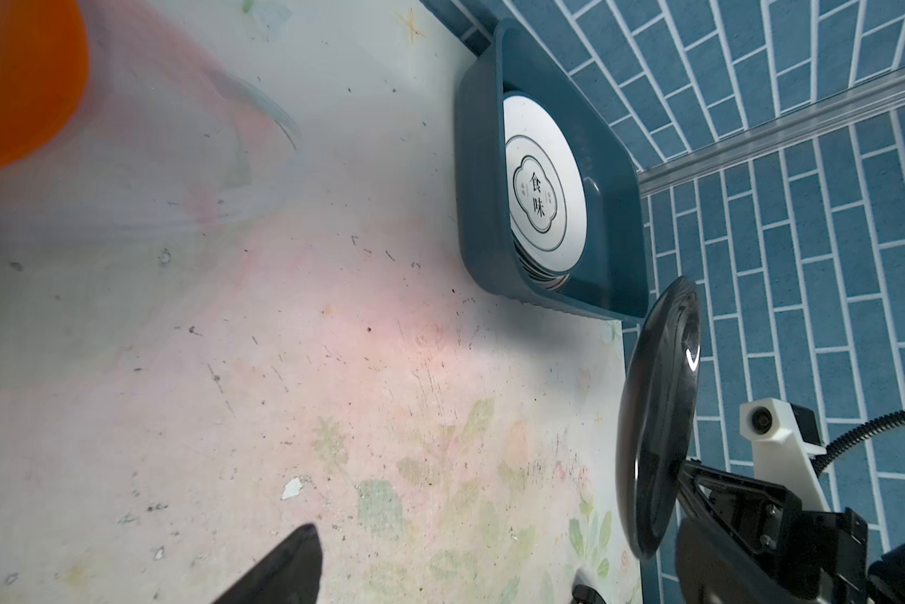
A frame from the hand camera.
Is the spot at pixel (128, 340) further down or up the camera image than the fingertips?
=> up
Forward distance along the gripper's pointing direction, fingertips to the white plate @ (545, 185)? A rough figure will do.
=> 15in
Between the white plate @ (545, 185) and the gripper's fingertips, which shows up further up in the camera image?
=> the white plate @ (545, 185)
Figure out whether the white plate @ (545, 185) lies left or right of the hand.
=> right
